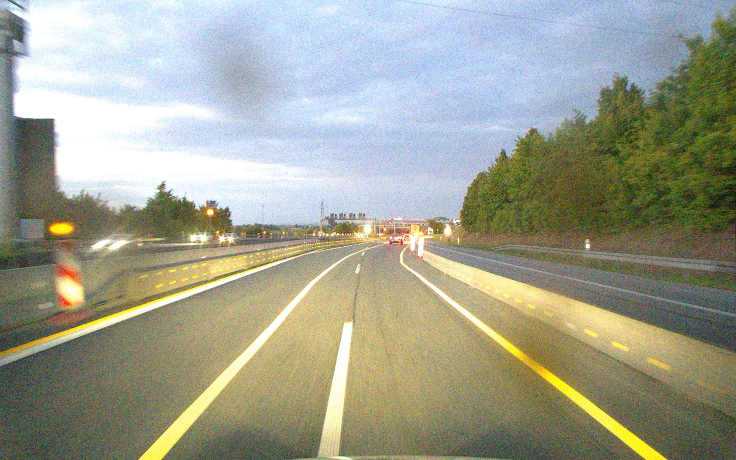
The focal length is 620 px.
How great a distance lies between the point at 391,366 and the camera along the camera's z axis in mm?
7106

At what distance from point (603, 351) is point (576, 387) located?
2185 millimetres

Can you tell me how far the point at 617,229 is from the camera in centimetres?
4076

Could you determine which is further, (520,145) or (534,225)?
(520,145)

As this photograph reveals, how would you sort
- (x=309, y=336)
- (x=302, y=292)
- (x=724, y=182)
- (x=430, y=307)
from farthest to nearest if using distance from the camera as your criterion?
(x=724, y=182), (x=302, y=292), (x=430, y=307), (x=309, y=336)

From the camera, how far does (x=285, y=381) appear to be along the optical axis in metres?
6.45

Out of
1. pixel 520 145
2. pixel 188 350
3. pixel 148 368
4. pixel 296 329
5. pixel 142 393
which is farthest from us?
pixel 520 145

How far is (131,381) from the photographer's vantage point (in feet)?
20.5

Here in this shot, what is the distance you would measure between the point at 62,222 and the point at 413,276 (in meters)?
52.9

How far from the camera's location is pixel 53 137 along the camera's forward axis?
685 inches

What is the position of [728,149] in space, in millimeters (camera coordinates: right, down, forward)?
(15713, -3238, 27412)

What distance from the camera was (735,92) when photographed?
99.5ft

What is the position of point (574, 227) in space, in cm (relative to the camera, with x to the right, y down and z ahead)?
(1643, 8, 5083)

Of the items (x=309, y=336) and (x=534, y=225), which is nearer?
(x=309, y=336)

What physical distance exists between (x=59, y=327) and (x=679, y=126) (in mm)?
37710

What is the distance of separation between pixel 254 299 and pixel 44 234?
51.7m

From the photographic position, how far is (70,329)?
9.35 m

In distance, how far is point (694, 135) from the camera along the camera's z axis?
3195cm

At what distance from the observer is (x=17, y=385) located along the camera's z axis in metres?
6.04

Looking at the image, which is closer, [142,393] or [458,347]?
[142,393]

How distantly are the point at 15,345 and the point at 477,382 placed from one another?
596 cm

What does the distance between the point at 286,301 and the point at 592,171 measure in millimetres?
35671

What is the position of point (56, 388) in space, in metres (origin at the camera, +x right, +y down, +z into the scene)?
(-3.03, 1.48, 5.91)
